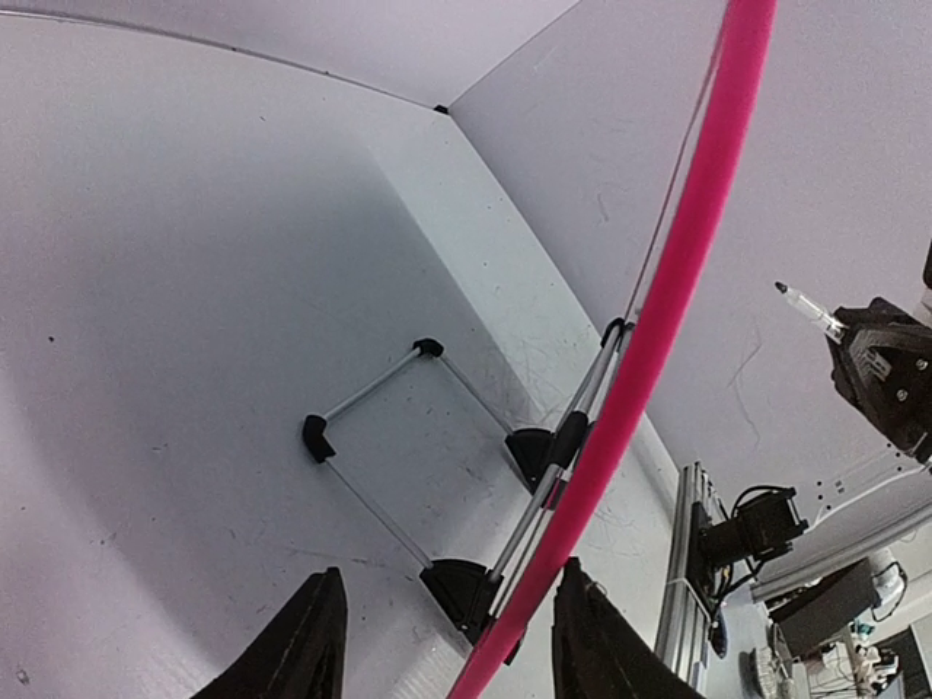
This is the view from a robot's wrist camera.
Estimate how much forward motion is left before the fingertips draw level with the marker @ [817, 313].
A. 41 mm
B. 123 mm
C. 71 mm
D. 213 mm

B

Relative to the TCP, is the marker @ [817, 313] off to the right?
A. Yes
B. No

A

